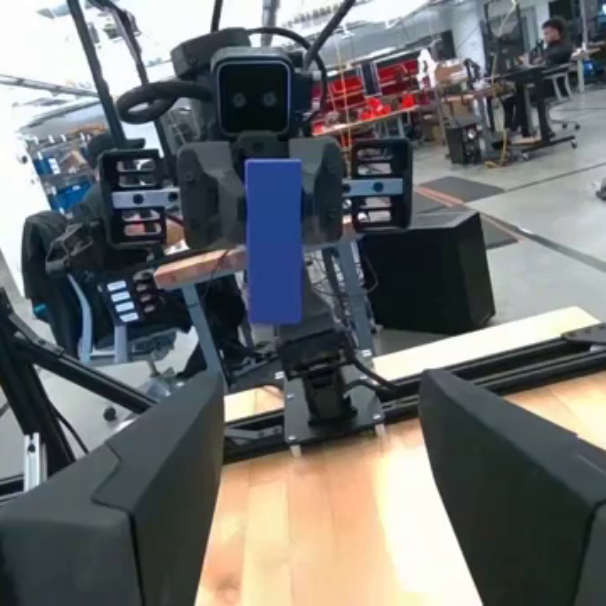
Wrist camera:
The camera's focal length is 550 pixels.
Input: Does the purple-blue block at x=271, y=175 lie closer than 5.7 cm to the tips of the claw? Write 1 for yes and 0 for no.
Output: 0
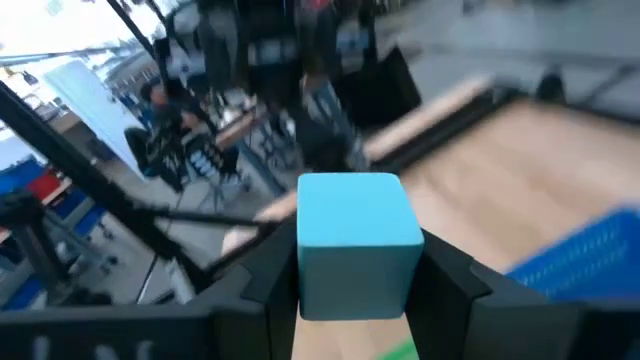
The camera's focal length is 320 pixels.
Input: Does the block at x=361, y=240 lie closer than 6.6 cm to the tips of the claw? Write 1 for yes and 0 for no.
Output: 1
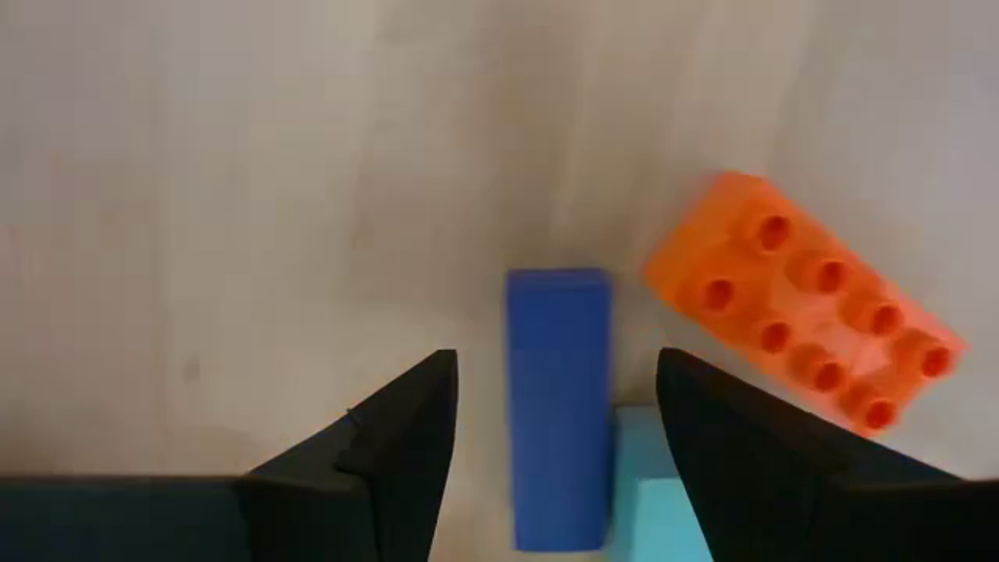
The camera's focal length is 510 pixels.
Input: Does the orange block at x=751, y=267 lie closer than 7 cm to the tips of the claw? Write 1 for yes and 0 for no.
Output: 1
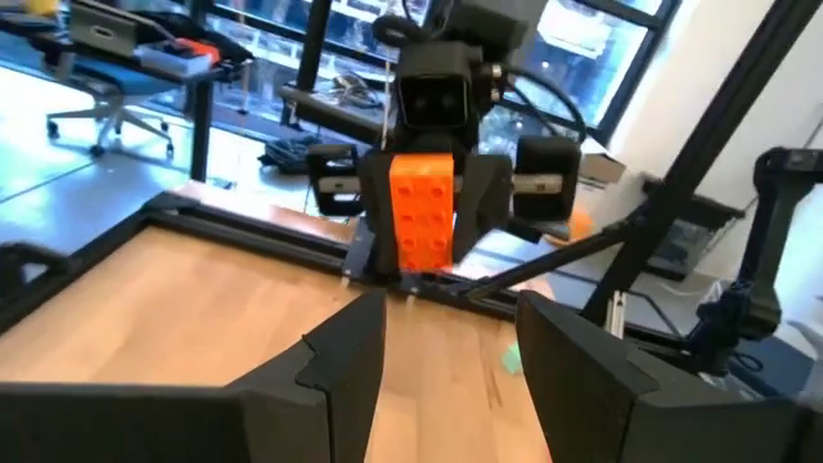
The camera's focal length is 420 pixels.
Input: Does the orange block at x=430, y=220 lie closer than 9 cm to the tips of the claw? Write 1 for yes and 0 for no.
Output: 0
